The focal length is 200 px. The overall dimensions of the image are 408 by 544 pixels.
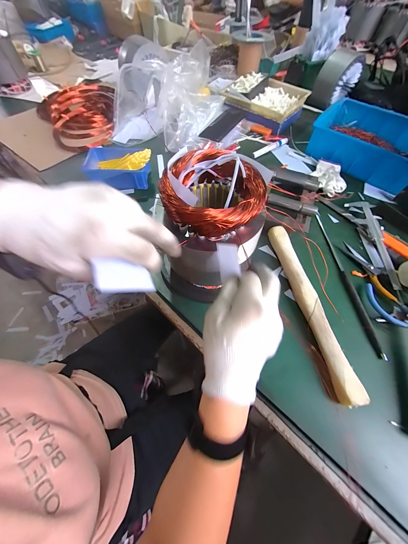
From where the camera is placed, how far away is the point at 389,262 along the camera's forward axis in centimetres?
41.3

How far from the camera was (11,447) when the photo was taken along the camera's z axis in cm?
17.3

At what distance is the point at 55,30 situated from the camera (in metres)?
1.115

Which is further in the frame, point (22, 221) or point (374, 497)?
point (374, 497)

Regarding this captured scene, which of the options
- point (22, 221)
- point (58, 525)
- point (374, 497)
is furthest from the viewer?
point (374, 497)

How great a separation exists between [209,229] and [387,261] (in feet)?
1.373

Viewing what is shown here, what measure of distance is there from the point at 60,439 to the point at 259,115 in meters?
0.881

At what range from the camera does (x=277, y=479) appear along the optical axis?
65.1 centimetres

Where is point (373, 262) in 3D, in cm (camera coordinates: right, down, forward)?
(35.9, -2.1, 42.6)

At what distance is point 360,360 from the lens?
341mm

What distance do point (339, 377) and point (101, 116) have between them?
97.8cm

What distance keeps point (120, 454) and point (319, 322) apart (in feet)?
1.374

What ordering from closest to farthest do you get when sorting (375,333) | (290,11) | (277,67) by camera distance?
(375,333) < (277,67) < (290,11)

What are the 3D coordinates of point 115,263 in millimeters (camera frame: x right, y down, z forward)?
(-73, -7, 165)

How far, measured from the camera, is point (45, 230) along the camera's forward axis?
142 millimetres

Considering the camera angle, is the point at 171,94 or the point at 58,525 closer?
the point at 58,525

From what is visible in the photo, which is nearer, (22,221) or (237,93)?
(22,221)

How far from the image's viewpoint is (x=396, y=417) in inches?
11.61

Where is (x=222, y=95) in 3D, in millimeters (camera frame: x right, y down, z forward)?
(64, -605, 689)

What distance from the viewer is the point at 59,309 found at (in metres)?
0.941

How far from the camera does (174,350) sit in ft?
3.480

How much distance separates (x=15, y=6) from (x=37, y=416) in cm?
202.1

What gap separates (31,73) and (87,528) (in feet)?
5.047
